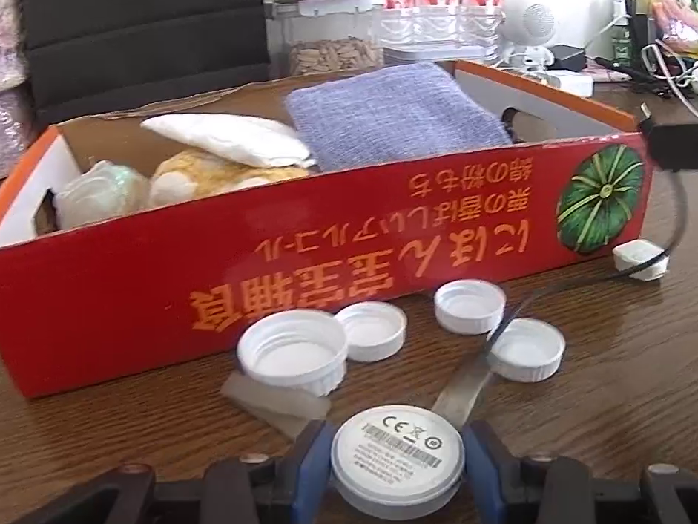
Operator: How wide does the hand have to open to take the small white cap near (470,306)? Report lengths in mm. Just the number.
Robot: 30
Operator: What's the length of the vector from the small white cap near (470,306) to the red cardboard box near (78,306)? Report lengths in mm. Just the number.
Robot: 161
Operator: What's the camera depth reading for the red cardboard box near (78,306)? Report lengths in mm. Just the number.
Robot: 184
